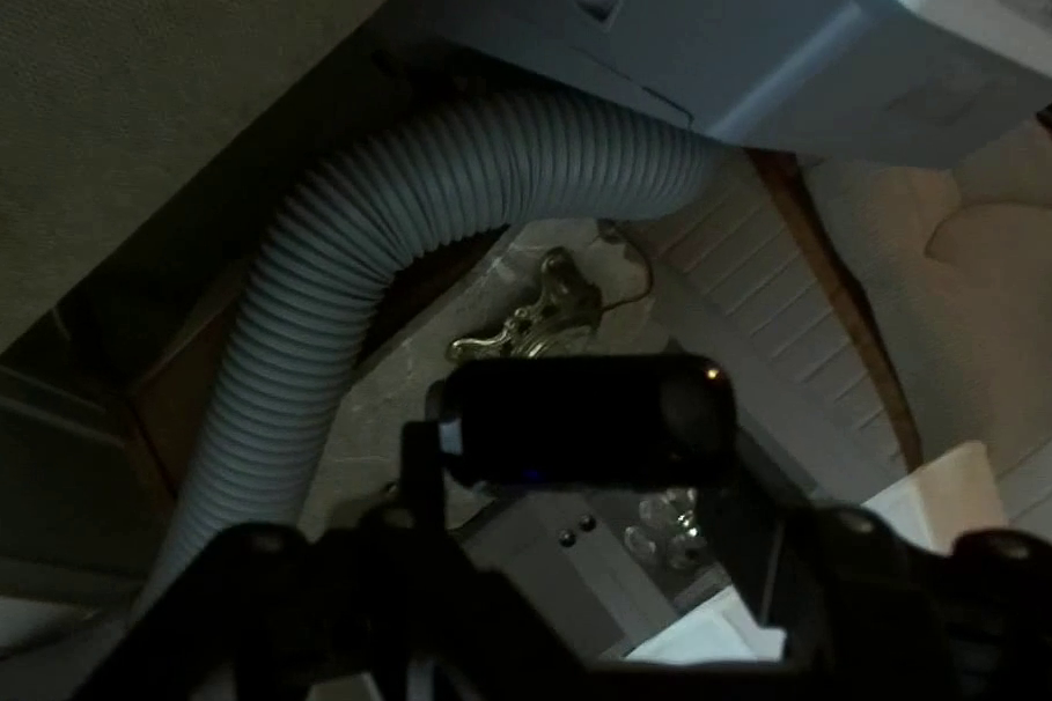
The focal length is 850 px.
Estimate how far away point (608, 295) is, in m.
1.08
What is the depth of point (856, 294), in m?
1.10
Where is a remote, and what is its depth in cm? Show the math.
Pixel: (581, 419)
Edges: (435, 428), (735, 420)
Size in pixels = sqrt((735 - 435)^2 + (428 - 420)^2) = 300 px
Actual size: about 5.3 cm
Distance from the camera = focal length * actual size / size in pixels = 850 * 5.3 / 300 = 15.0 cm
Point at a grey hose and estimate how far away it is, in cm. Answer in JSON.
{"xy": [316, 297], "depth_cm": 74.8}
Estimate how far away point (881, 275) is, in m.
1.08
